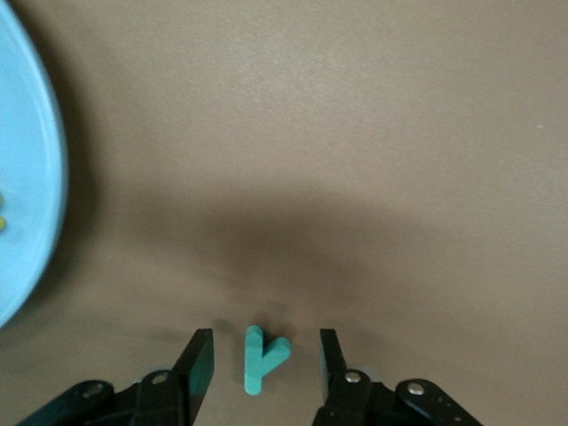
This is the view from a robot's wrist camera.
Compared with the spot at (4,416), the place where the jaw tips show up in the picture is higher.
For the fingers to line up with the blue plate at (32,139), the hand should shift 10.0 centimeters left.
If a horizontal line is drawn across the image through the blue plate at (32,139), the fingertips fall below it.
